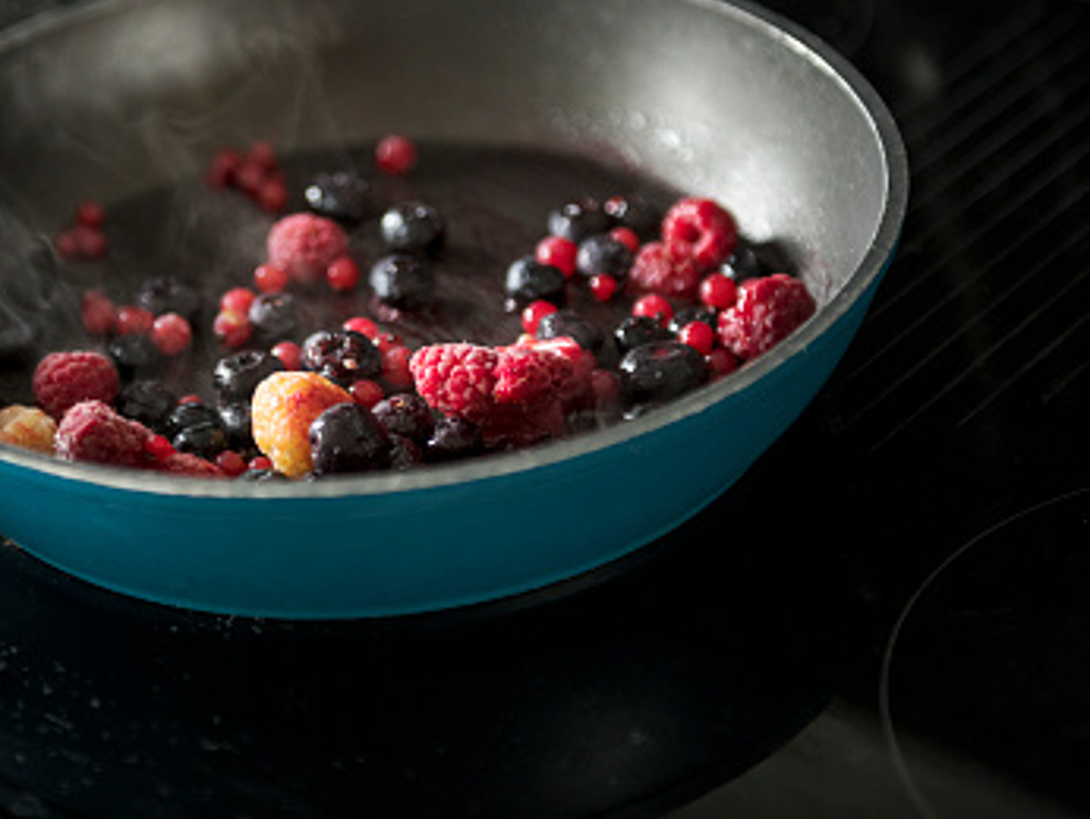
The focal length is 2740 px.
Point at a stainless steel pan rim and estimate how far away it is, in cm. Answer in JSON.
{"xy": [420, 477], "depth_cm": 51.7}
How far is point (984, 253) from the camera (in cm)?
66.7
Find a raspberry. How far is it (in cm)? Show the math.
Pixel: (291, 417)
Edge pixels: (275, 464), (307, 373)
Size in the image = sqrt((307 - 275)^2 + (464 - 373)^2) = 96 px
Real size ≈ 2.1 cm
Distance = focal length * real size / size in the image = 2740 * 2.1 / 96 = 59.9 cm
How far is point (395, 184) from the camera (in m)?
0.715
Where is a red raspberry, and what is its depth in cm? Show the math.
Pixel: (763, 313)
Edge pixels: (722, 344), (804, 285)
Size in the image = sqrt((804 - 722)^2 + (344 - 285)^2) = 101 px
Real size ≈ 2.3 cm
Distance = focal length * real size / size in the image = 2740 * 2.3 / 101 = 62.4 cm
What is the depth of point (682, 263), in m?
0.657
